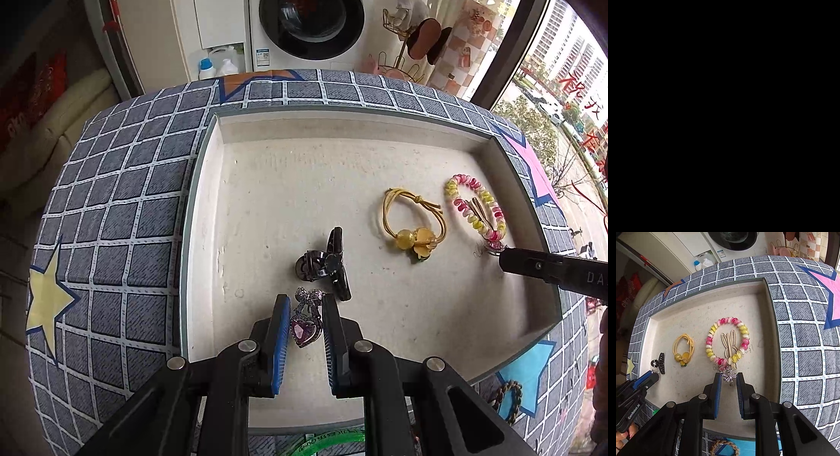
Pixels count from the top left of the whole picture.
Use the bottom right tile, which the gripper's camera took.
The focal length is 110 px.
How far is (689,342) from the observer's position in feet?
0.541

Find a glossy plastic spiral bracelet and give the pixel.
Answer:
(728,339)

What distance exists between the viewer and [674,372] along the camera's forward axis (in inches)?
6.84

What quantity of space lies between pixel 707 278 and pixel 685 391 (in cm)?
24.5

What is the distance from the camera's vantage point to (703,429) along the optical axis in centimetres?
10.1

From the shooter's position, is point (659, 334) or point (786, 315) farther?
point (659, 334)

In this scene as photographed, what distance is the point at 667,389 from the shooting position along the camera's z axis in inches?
6.81

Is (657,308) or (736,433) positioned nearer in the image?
(736,433)

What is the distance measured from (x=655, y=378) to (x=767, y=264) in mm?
331

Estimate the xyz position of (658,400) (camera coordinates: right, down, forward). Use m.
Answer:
(-0.159, 0.127, 0.178)

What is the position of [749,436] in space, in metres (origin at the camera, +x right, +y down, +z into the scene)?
(0.024, 0.102, 0.082)

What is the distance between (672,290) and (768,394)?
35.6cm

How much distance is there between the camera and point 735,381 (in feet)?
0.431

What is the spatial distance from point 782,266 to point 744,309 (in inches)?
5.60

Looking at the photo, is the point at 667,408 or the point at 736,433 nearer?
the point at 667,408

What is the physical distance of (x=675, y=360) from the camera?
0.180 meters

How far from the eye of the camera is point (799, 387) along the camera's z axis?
104 mm

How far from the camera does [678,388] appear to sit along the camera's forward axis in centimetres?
16.2

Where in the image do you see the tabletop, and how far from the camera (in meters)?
(817, 361), 0.101 meters
